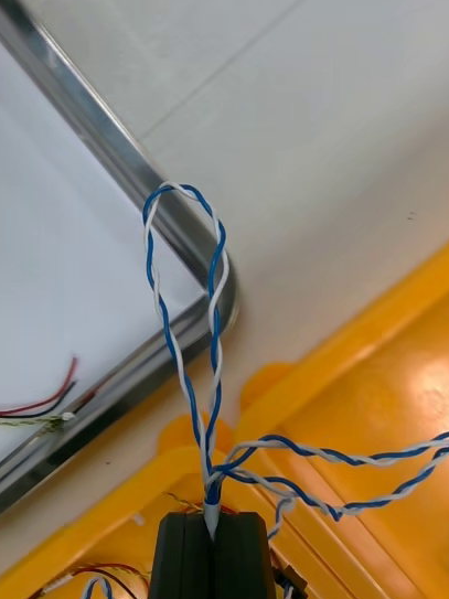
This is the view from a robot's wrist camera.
**Question:** In the actual world, point column 344, row 169 is how far from point column 132, row 61 in mm? Roughly is fine.
**Answer:** About 140 millimetres.

**Question:** distance camera point column 59, row 585
Answer in mm. Roughly is fine.
**Answer:** About 286 millimetres.

**Question:** Find the distance between point column 132, row 61 and the camera. Answer in mm. Roughly is fine.
**Answer:** About 254 millimetres.

**Question:** How far off is point column 369, row 152 from point column 387, row 492 in mm? Roughly is fine.
**Answer:** About 219 millimetres.

